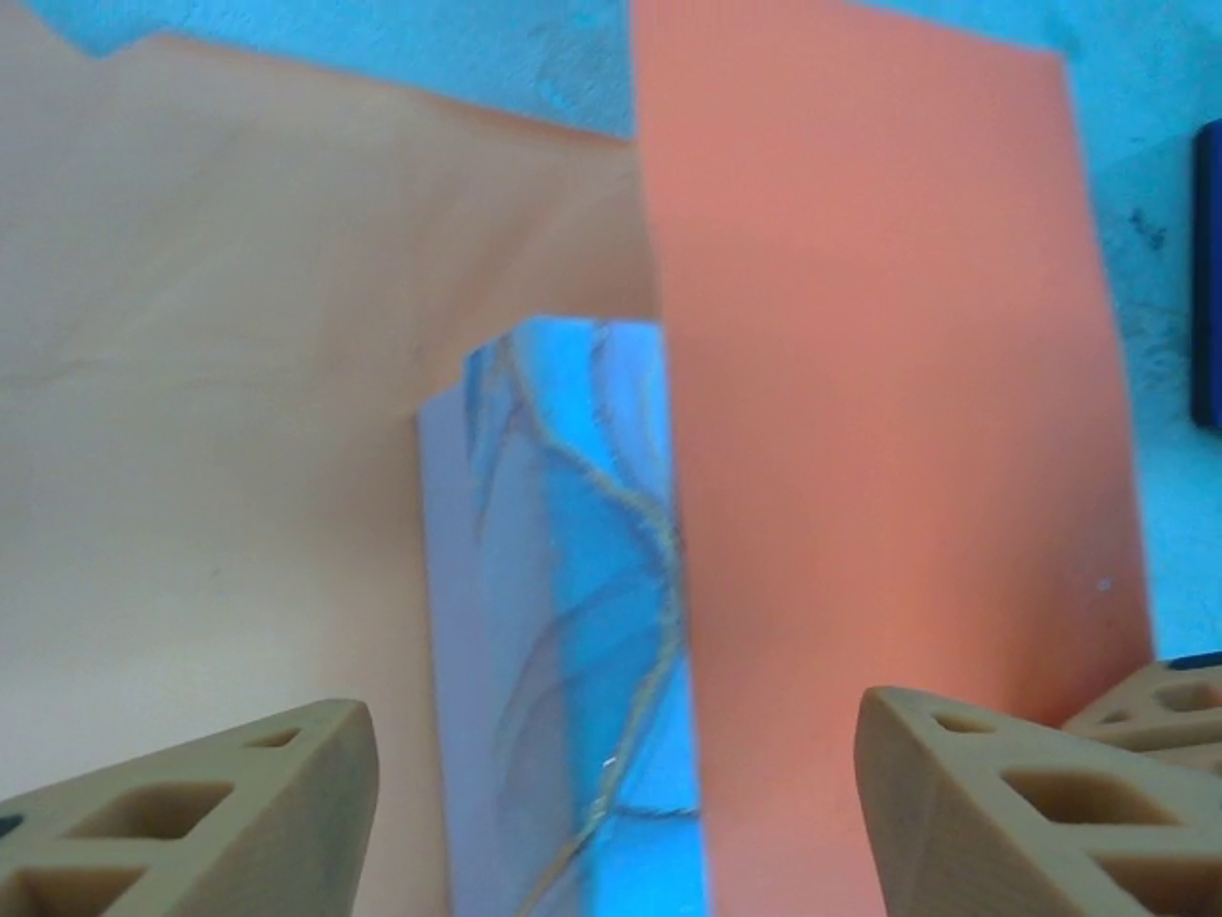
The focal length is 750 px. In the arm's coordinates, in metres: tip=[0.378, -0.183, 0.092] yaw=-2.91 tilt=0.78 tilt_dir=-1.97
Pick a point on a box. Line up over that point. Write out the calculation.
Box: pixel (554, 631)
Where the gripper would land: (590, 718)
Offset right in the image: about -0.005 m
Offset up in the image: about 0.010 m
Image right, in the arm's axes = (cos(yaw), sin(yaw)) = (cos(-2.91), sin(-2.91)) = (-0.973, -0.230)
Image up, in the arm's axes = (-sin(yaw), cos(yaw)) = (0.230, -0.973)
Move = offset right * image right + offset up * image up = -0.005 * (-0.973, -0.230) + 0.010 * (0.230, -0.973) = (0.007, -0.009) m
Target = tip + move = (0.378, -0.183) + (0.007, -0.009) = (0.385, -0.192) m
Length of the move = sqrt(0.007^2 + (-0.009)^2) = 0.011 m
Already lined up (within 0.02 m)? 0.011 < 0.02, so yes
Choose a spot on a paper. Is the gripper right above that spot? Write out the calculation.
Paper: pixel (210, 478)
Where the gripper would land: (590, 718)
Offset right in the image: about -0.044 m
Offset up in the image: about 0.035 m
Image right, in the arm's axes = (cos(yaw), sin(yaw)) = (cos(-2.91), sin(-2.91)) = (-0.973, -0.230)
Image up, in the arm's axes = (-sin(yaw), cos(yaw)) = (0.230, -0.973)
Move = offset right * image right + offset up * image up = -0.044 * (-0.973, -0.230) + 0.035 * (0.230, -0.973) = (0.051, -0.024) m
Target = tip + move = (0.378, -0.183) + (0.051, -0.024) = (0.429, -0.207) m
Length of the move = sqrt(0.051^2 + (-0.024)^2) = 0.056 m
Lined up (within 0.02 m)? 0.056 >= 0.02, so no
